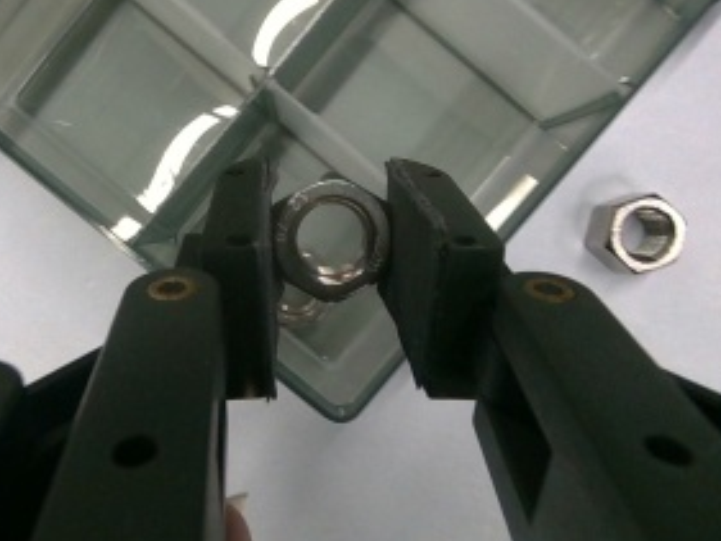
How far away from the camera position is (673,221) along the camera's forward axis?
0.162m

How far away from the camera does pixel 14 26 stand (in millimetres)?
148

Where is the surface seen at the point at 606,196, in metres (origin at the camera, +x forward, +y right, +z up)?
(0.172, 0.071, 0.022)

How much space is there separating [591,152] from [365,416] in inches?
4.03

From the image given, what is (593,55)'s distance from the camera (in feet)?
0.551

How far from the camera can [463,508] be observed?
175 mm

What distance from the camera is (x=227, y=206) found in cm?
9.4

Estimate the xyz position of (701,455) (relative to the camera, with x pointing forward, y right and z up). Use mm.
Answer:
(59, 33, -18)

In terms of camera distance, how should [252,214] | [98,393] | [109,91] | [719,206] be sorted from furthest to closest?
[719,206], [109,91], [252,214], [98,393]

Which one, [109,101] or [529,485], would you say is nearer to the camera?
[529,485]

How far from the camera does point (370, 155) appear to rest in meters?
0.164

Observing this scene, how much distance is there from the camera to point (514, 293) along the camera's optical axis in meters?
0.083

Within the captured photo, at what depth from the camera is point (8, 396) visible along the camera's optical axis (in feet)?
0.193

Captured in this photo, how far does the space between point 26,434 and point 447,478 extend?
0.447 feet

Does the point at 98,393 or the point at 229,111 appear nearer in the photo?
the point at 98,393

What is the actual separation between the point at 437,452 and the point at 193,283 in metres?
0.117

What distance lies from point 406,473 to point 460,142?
10.0cm

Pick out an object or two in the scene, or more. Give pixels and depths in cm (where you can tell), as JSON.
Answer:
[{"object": "clear smoky-grey plastic compartment box", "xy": [139, 116]}, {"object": "shiny steel hex nut", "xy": [334, 234], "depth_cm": 16.2}]
